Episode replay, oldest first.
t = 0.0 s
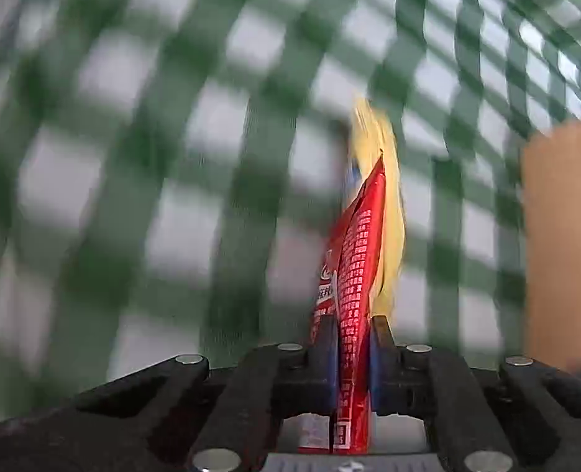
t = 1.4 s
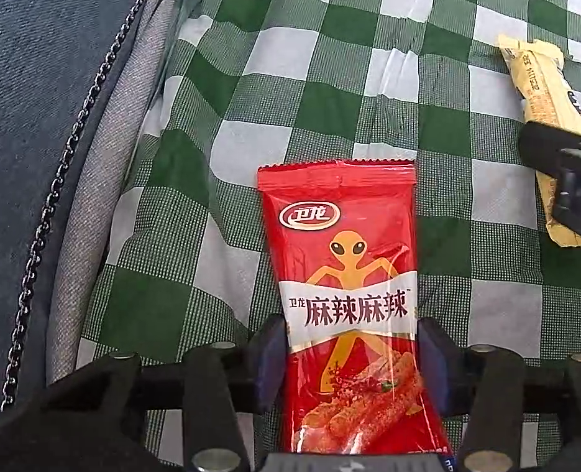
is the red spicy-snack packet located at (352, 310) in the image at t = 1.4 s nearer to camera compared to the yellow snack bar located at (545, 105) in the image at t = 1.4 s yes
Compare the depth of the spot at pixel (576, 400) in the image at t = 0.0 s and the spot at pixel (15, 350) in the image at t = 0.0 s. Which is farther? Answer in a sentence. Checking the spot at pixel (576, 400) in the image at t = 0.0 s against the spot at pixel (15, 350) in the image at t = 0.0 s, the farther from the camera turns out to be the spot at pixel (15, 350) in the image at t = 0.0 s.
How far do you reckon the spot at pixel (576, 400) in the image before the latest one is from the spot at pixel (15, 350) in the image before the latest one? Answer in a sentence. The real-world distance between the spot at pixel (576, 400) in the image before the latest one and the spot at pixel (15, 350) in the image before the latest one is approximately 157 mm.
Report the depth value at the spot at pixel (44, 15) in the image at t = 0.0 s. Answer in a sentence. The spot at pixel (44, 15) in the image at t = 0.0 s sits 176 mm from the camera.
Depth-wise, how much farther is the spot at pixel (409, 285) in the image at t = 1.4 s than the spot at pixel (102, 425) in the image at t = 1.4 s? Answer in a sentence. The camera's distance to the spot at pixel (409, 285) in the image at t = 1.4 s is greater than its distance to the spot at pixel (102, 425) in the image at t = 1.4 s by 85 mm.
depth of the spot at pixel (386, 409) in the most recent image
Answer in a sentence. The z-distance from the camera to the spot at pixel (386, 409) in the most recent image is 142 mm.
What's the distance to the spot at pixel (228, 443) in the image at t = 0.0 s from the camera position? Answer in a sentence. The camera sees the spot at pixel (228, 443) in the image at t = 0.0 s at a depth of 68 mm.
